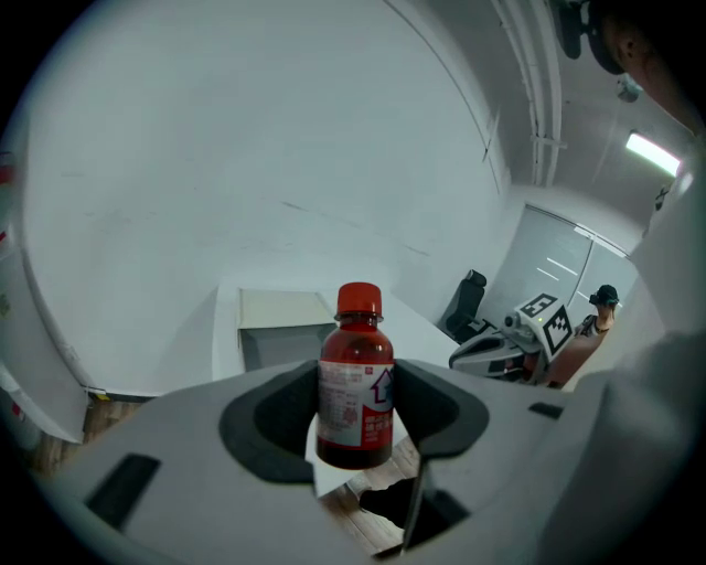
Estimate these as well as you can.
Estimate how far from the lens the point at (480, 198) is. In centimetres, please.
120.1 cm.
i need the depth for the point at (322, 163)
In centimetres, please.
46.7 cm.
camera to the point at (258, 248) distance pls
In centimetres, please.
47.7 cm.
Does the point at (494, 240) lie farther from the camera than the point at (280, 359)?
Yes.
What is the true 3D distance from the point at (280, 359) to the point at (302, 149) in centimetres?
57.1 cm.
Between the point at (494, 240) and the point at (258, 248), what's the distance in centimetres?
275.8 cm.
Tell me the distance from the viewpoint to the point at (460, 179). In centimetres, please.
92.4 cm.
